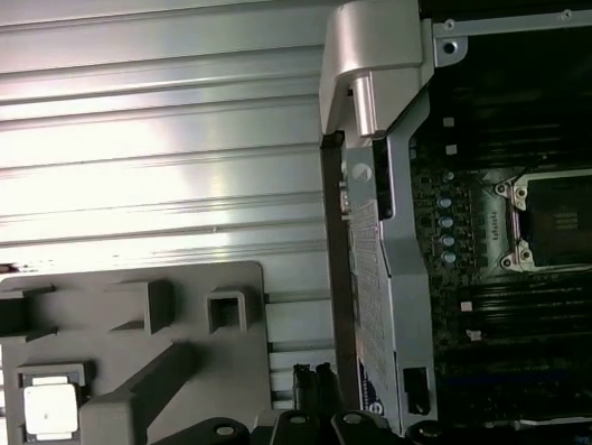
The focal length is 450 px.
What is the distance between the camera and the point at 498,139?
0.34 metres

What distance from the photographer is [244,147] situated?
361 millimetres

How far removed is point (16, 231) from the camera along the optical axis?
365mm

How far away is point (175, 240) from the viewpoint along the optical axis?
0.36 meters

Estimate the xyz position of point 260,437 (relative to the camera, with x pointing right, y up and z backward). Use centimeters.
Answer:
(-0.9, -5.5, -11.1)

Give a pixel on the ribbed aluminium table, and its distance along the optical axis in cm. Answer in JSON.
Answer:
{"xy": [135, 164], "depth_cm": 36.3}

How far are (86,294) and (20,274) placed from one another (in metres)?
0.06

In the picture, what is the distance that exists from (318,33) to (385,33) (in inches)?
7.33

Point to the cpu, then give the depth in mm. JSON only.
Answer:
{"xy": [50, 411], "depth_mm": 336}

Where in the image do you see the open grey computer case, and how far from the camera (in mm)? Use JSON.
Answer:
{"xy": [386, 299], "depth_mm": 194}

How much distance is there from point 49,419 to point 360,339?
0.824ft

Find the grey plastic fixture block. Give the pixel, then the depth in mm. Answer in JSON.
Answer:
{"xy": [102, 311], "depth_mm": 353}

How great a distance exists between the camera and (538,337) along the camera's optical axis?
1.088 ft

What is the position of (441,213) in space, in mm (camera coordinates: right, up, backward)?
(110, 7, -337)

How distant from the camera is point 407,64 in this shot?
192 millimetres

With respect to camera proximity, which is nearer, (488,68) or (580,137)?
(488,68)

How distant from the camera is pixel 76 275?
1.167 ft

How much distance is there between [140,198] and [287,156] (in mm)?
125

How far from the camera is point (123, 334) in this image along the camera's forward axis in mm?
351

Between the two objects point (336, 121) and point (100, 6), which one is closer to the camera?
point (336, 121)

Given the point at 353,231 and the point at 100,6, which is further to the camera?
the point at 100,6
